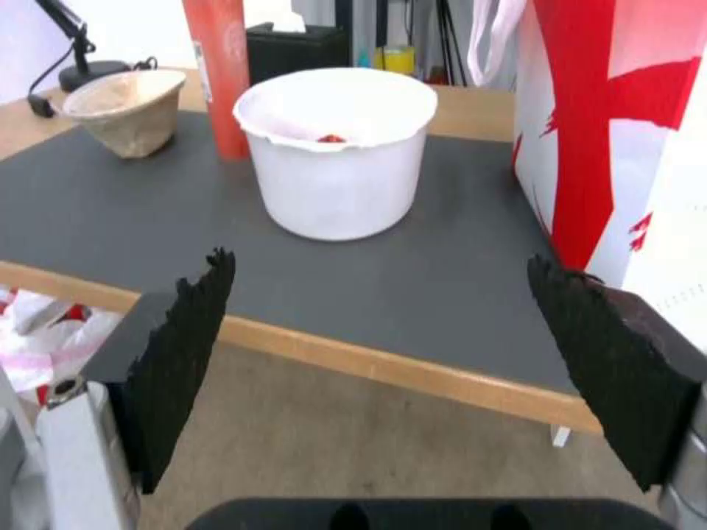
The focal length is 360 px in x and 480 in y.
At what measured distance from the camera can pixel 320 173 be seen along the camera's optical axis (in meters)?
0.340

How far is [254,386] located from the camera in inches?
48.27

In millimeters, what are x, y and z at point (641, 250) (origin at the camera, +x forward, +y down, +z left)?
(252, -8, -204)

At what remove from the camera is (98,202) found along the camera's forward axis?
0.461 meters

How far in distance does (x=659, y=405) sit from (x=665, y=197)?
0.220m

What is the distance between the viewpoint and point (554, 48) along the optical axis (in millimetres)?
287

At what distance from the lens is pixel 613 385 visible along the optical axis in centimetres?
8.9

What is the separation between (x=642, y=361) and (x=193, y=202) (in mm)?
472

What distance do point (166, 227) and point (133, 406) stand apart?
39.4 centimetres

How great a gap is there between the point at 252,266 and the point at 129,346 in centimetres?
29.5

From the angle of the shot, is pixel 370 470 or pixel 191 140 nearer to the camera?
pixel 191 140

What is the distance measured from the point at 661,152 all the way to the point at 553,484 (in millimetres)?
986

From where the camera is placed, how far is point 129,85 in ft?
2.011

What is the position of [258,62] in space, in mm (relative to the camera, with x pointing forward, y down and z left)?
(735, -314, 199)

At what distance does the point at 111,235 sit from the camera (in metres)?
0.408

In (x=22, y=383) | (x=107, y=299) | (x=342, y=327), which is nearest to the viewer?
(x=342, y=327)

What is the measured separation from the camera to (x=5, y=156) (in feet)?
1.870

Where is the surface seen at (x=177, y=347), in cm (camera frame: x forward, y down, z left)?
(8.7, 1.5, 4.3)

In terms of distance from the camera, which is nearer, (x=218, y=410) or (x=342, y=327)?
(x=342, y=327)

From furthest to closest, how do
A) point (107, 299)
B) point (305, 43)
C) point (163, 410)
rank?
point (305, 43) > point (107, 299) > point (163, 410)

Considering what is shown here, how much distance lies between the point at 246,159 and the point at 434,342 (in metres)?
0.377

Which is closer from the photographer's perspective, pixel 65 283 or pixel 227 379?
pixel 65 283

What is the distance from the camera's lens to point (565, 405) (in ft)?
0.873
